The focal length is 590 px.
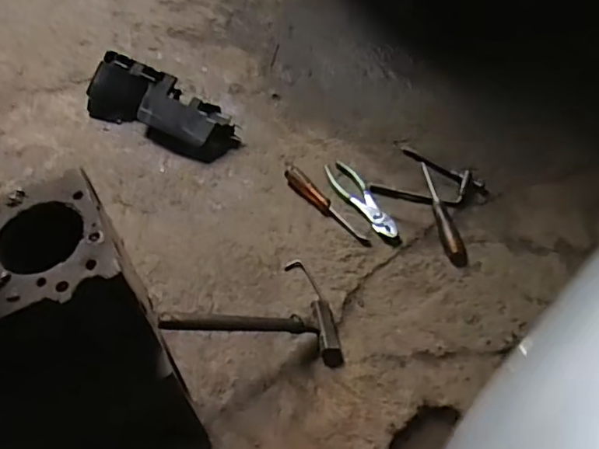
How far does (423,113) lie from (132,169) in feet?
1.93

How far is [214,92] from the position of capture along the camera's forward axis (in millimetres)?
1256

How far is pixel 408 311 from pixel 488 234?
0.21 meters

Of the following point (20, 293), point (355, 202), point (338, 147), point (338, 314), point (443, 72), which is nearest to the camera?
point (20, 293)

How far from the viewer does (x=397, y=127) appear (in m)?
1.16

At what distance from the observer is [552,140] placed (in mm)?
1086

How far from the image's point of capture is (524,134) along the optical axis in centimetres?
110.5

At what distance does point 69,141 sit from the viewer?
1166 millimetres

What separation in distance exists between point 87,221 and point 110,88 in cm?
67.1

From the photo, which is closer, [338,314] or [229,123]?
[338,314]

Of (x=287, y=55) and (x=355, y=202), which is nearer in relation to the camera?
(x=355, y=202)

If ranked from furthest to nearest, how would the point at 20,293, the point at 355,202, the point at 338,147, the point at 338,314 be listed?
the point at 338,147 → the point at 355,202 → the point at 338,314 → the point at 20,293

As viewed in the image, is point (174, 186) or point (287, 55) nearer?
point (174, 186)

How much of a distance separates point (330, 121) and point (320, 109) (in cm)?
4.1

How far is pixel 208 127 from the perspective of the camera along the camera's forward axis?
1.10 meters

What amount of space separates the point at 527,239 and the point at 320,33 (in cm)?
70.3

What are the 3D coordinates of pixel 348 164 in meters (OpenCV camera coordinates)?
(0.093, -0.113, 1.098)

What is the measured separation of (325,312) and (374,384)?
0.418 ft

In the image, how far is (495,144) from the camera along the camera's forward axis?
1.11 meters

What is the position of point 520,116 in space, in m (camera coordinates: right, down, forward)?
(0.427, -0.208, 1.131)

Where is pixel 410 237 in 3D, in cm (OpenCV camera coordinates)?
(18.5, 2.1, 98.0)

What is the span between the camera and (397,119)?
1.18m

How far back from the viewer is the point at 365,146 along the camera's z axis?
1.13 metres
